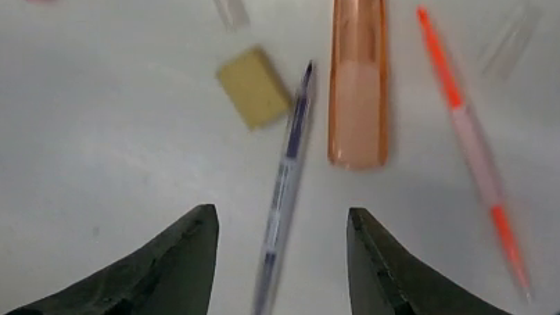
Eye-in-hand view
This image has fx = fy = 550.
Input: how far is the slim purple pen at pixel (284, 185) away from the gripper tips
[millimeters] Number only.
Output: 115
